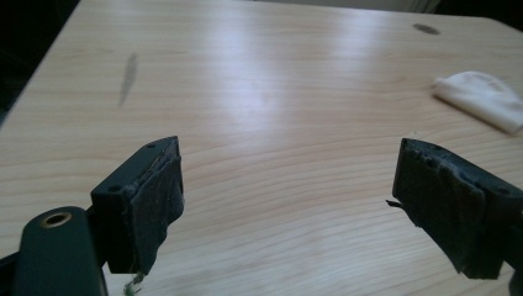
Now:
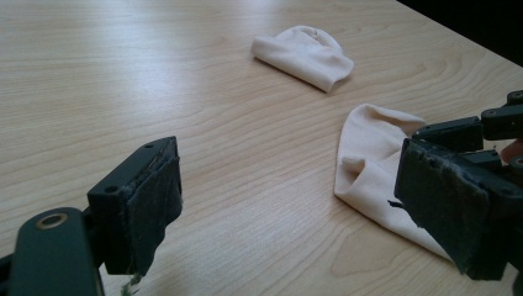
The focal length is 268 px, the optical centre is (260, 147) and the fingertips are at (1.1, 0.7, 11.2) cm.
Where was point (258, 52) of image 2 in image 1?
[441, 92]
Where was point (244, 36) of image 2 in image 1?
[419, 76]
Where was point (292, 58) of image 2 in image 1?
[477, 100]
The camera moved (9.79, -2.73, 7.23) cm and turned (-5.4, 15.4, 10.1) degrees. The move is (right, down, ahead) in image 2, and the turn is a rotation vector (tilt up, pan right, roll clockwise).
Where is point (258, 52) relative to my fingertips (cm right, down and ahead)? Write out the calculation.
Same point in image 1: (441, 92)
Lens distortion: small
With the camera's turn undone = (441, 92) rotated by (5.4, -15.4, -10.1) degrees = (341, 51)
Parallax in x = 341 − 258 = 83 px
Pixels from centre = 341 − 260 = 81 px
Depth = (focal length × move right − pixels from centre × move ahead) ÷ parallax = (268 × 9.79 − 81 × 7.23) ÷ 83 = (2623.72 − 585.63) ÷ 83 = 2038.09 ÷ 83 = 24.6 cm
Right of the camera = (x − centre x) × depth ÷ focal length = (258 − 260) × 24.6 ÷ 268 = -0.2 cm
Down from the camera = (y − centre y) × depth ÷ focal length = (52 − 147) × 24.6 ÷ 268 = -8.7 cm
From the fingertips = (right, down, depth) − fingertips = (-0.2, -8.7, 24.6) − (1.1, 0.7, 11.2) = (-1.3, -9.4, 13.4) cm
If I closed now, would that point be between the fingertips? no
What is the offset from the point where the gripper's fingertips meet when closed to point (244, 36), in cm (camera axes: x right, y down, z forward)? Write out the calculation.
Same point in image 1: (419, 76)
Lens distortion: small
With the camera's turn undone = (419, 76) rotated by (5.4, -15.4, -10.1) degrees = (322, 38)
Parallax in x = 322 − 244 = 78 px
Pixels from centre = 322 − 260 = 62 px
Depth = (focal length × move right − pixels from centre × move ahead) ÷ parallax = (268 × 9.79 − 62 × 7.23) ÷ 78 = (2623.72 − 448.26) ÷ 78 = 2175.46 ÷ 78 = 27.9 cm
Right of the camera = (x − centre x) × depth ÷ focal length = (244 − 260) × 27.9 ÷ 268 = -1.7 cm
Down from the camera = (y − centre y) × depth ÷ focal length = (36 − 147) × 27.9 ÷ 268 = -11.6 cm
From the fingertips = (right, down, depth) − fingertips = (-1.7, -11.6, 27.9) − (1.1, 0.7, 11.2) = (-2.8, -12.3, 16.7) cm
If I closed now, would that point be between the fingertips? no
